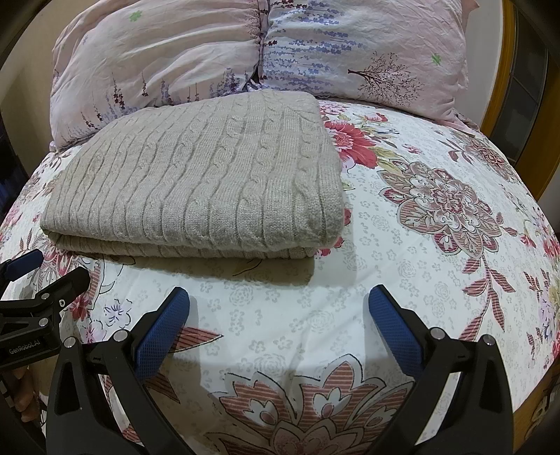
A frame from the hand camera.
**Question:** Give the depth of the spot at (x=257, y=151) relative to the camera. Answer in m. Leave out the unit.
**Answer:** 0.130

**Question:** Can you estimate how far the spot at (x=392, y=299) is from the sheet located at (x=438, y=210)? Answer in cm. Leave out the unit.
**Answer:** 12.2

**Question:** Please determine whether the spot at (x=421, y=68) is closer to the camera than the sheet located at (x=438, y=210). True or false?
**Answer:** False.

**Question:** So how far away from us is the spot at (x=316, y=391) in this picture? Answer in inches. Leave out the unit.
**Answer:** 3.2

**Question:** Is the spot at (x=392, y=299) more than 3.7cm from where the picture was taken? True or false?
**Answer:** True.

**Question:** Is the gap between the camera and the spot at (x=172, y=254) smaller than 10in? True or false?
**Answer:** True.

